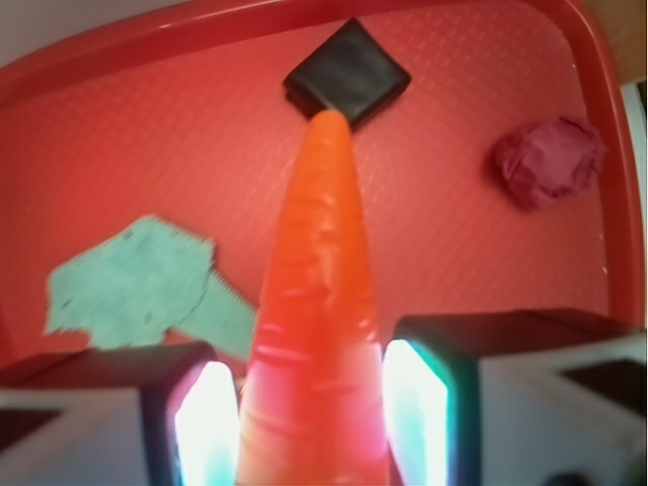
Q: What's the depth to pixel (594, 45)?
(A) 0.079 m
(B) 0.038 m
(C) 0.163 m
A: C
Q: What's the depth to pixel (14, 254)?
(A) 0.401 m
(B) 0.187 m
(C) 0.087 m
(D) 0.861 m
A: B
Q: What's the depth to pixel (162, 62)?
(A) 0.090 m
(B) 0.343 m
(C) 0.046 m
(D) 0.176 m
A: D
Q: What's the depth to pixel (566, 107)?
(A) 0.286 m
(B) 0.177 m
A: B
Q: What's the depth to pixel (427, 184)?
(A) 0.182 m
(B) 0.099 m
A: A
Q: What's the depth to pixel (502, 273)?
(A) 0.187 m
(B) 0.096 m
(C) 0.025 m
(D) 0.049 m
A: A
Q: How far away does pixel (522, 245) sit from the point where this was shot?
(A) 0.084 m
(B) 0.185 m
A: B
